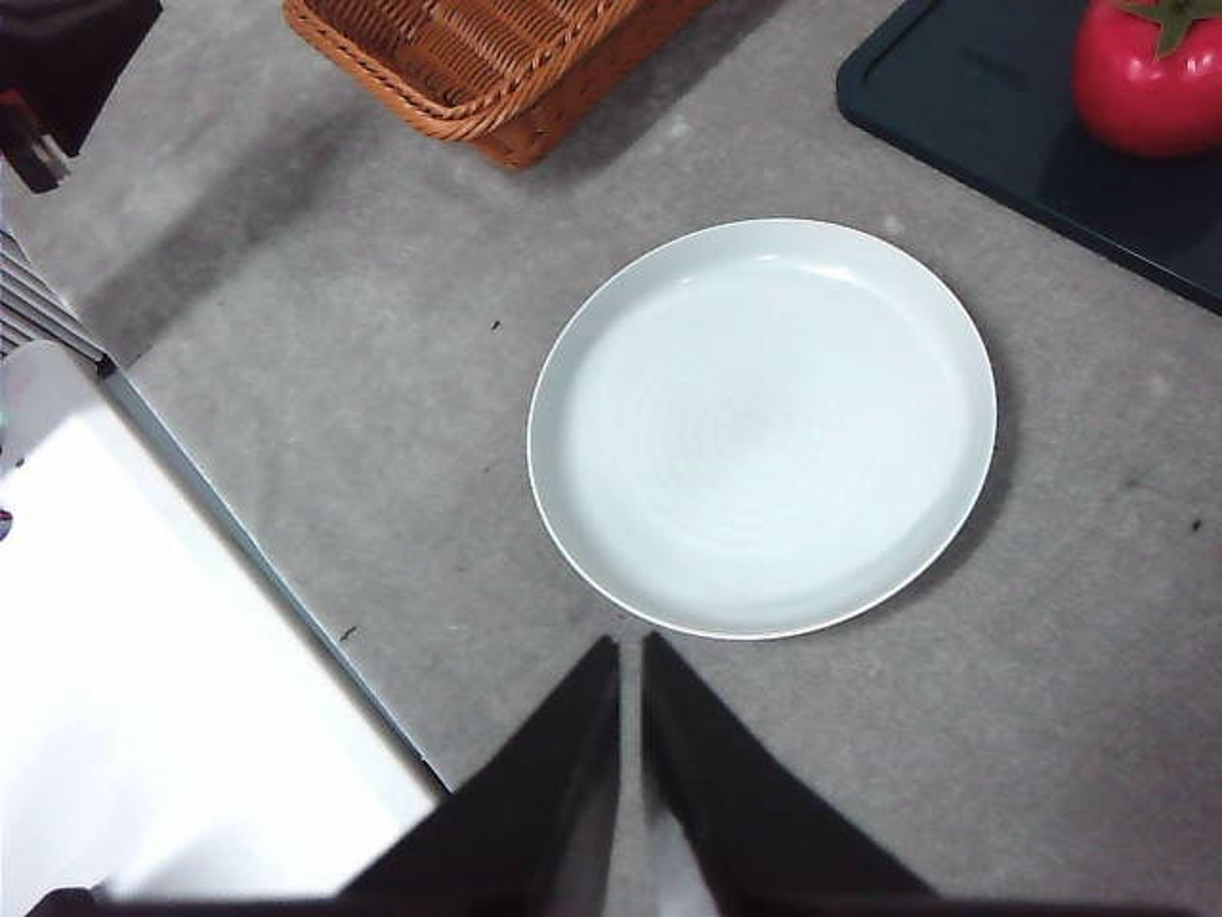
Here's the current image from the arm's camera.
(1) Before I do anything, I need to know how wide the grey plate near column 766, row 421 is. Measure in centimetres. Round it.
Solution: 19
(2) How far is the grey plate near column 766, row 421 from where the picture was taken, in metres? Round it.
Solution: 0.36
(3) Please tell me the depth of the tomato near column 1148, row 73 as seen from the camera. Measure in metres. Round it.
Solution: 0.32
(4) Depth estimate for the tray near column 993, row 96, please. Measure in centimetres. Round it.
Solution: 39
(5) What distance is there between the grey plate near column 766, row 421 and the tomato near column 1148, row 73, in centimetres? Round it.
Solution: 19
